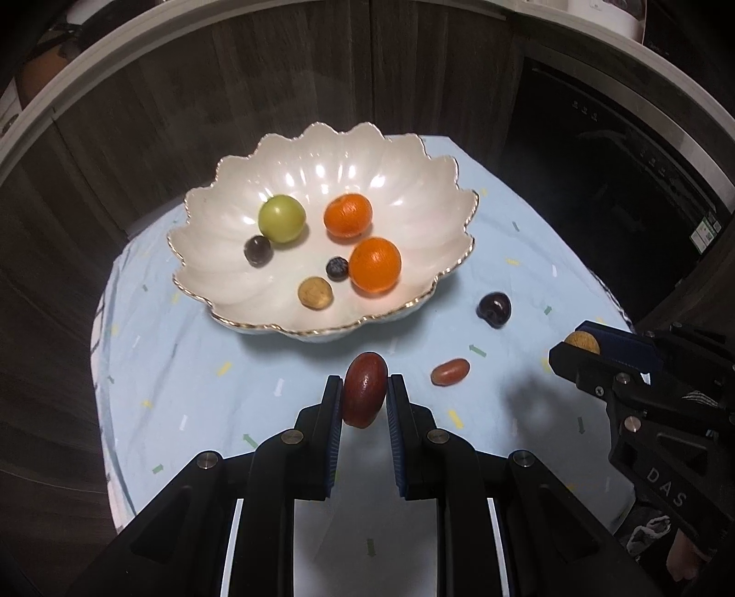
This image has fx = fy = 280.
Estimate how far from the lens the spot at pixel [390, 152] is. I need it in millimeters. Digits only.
296
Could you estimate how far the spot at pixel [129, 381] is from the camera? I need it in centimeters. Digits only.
20.6
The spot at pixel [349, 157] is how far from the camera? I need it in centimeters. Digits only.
31.2
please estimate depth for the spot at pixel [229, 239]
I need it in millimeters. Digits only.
274
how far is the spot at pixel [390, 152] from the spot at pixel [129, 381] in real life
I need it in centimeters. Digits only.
38.5
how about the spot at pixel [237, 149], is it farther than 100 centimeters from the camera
nope
